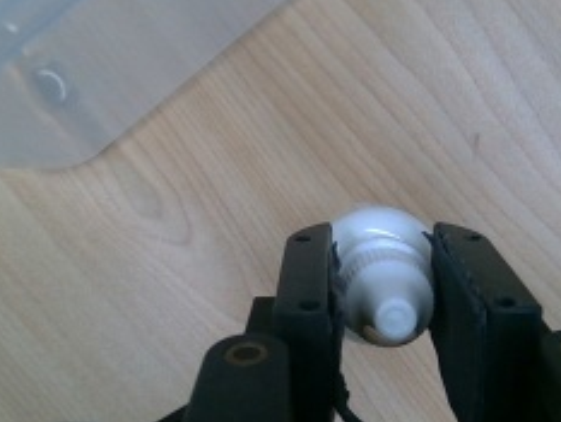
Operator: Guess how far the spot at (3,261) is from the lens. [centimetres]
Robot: 19.5
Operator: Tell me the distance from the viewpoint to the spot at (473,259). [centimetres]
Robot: 8.6
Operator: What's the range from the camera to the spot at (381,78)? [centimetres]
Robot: 18.3
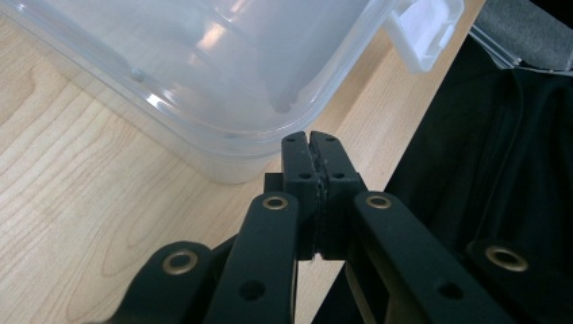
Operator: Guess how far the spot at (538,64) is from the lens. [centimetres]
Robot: 119.2
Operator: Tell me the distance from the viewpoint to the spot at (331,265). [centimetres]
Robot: 21.1
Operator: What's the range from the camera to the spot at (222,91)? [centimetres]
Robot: 22.3
